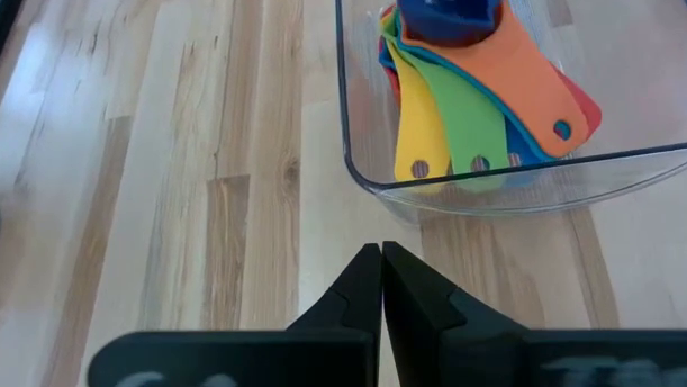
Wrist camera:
Prompt: Does the spot at pixel <281, 161> lie beyond 7 inches of the camera?
Response: Yes.

Prompt: The spot at pixel <227, 270> vs the spot at pixel <444, 41>: is the first one farther from the camera?
Response: Yes.

Prompt: closer to camera: the spot at pixel <206, 107> or the spot at pixel <136, 21>?
Response: spot at pixel <206, 107>

Prompt: Can you tell how far the spot at pixel <175, 284> is from the camera? (in inches)
Response: 11.1

